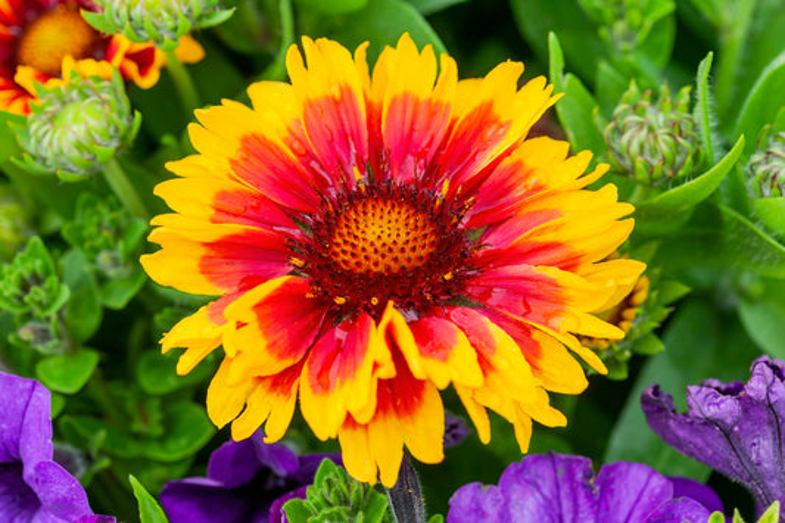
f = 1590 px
Q: The yellow and red petal at 330,108 from the spiky flower bud at 77,127, distance in m?
A: About 0.042 metres.
Q: What's the camera depth reading for the yellow and red petal at 330,108 in m?
A: 0.245 metres.
Q: From this vantage point, how far off is the spiky flower bud at 77,127 in m?
A: Around 0.253 metres.
Q: Please give distance of the spot at pixel 578,436 from the orange flower center at 385,251. (in m)
A: approx 0.078 metres
Q: Quick one: depth of the spot at pixel 769,233 in m?
A: About 0.264 metres from the camera.
